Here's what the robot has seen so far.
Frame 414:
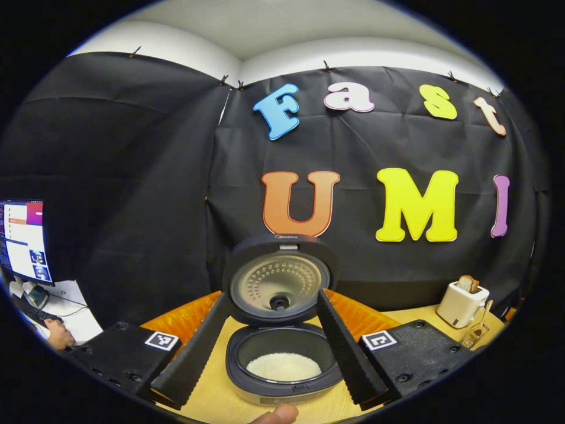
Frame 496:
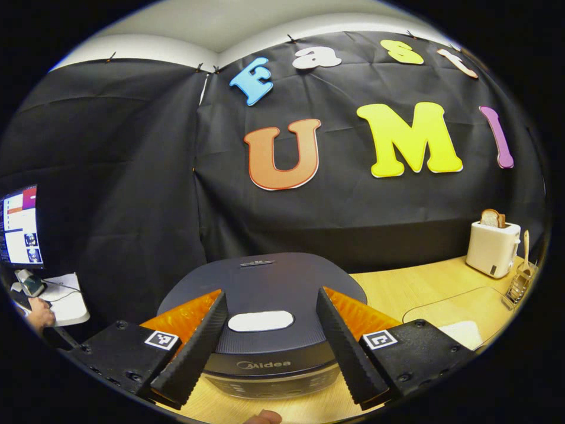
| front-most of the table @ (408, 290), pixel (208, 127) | The table @ (408, 290). |
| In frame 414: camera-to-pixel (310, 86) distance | 28.4 in. |
